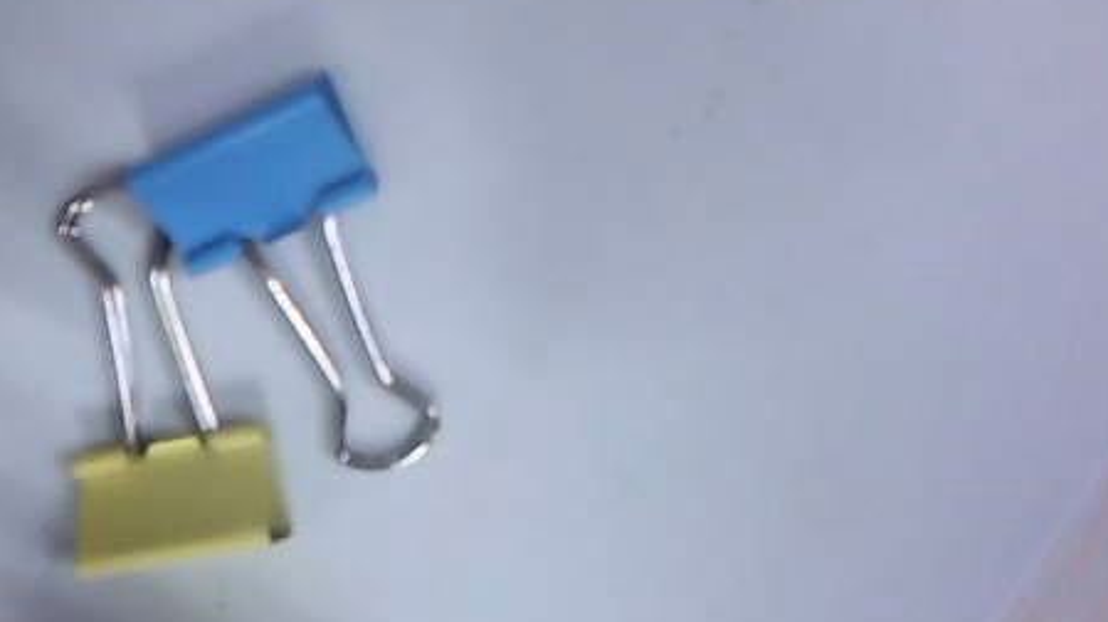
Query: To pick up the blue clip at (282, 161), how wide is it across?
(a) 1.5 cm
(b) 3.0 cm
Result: a
